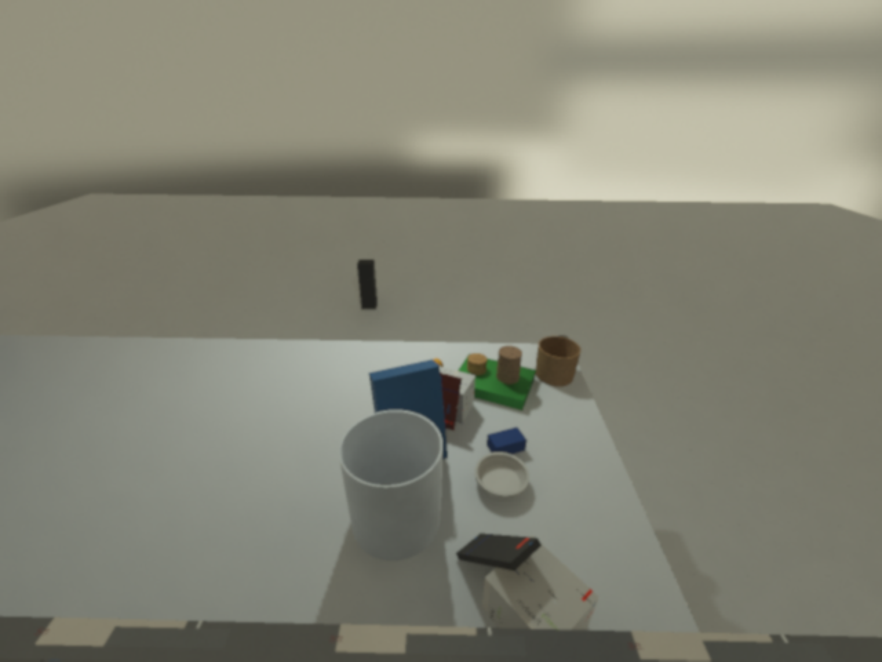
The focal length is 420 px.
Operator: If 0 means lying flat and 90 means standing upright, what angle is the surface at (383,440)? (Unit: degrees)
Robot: 90
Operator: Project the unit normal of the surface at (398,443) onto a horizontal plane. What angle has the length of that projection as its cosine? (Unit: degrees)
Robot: 1
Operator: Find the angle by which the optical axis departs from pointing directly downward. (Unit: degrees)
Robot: 59
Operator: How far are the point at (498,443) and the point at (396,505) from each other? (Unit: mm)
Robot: 268
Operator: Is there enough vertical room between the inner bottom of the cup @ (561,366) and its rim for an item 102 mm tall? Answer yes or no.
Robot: no
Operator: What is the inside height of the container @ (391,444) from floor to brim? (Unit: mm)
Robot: 147
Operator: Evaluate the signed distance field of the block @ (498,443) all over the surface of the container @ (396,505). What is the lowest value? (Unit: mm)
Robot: 134
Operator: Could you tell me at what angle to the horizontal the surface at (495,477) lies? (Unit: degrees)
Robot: 0
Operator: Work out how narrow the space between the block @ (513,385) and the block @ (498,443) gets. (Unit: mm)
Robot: 78
